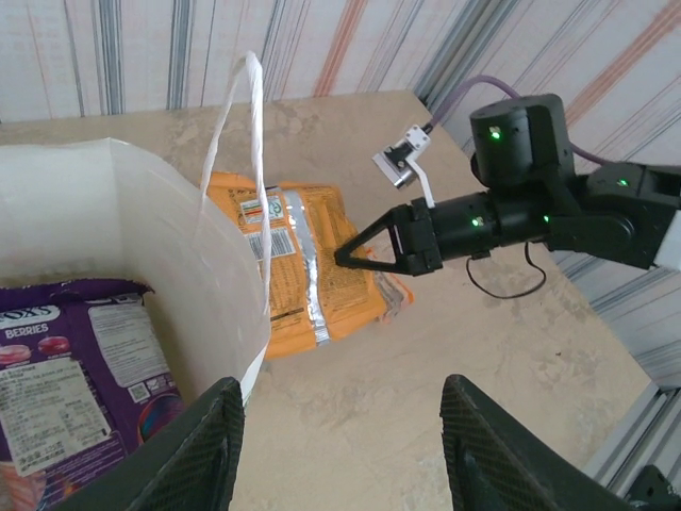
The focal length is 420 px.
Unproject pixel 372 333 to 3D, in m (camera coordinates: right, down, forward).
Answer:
(0.046, 0.102, 0.524)

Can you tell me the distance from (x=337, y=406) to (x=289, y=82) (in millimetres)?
515

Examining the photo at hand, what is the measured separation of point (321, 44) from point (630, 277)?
25.90 inches

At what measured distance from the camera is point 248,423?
16.23 inches

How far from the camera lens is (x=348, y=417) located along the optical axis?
1.486 ft

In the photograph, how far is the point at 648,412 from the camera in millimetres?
637

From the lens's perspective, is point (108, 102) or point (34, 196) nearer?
point (34, 196)

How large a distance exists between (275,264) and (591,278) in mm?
664

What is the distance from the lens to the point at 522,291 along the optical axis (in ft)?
2.209

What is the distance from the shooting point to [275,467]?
1.310 ft

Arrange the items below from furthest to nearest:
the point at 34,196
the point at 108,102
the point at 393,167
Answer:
1. the point at 108,102
2. the point at 393,167
3. the point at 34,196

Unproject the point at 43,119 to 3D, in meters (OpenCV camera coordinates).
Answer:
(-0.368, -0.167, 0.515)

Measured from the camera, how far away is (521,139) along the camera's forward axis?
1.060 ft

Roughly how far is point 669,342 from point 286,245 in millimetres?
705

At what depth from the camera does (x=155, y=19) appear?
489mm

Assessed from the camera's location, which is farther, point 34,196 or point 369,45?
point 369,45

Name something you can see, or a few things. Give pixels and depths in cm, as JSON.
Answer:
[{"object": "thin handle", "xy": [243, 106], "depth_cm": 66.4}, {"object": "purple packet", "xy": [75, 362], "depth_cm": 26.6}]

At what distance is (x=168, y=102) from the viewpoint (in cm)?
59.4
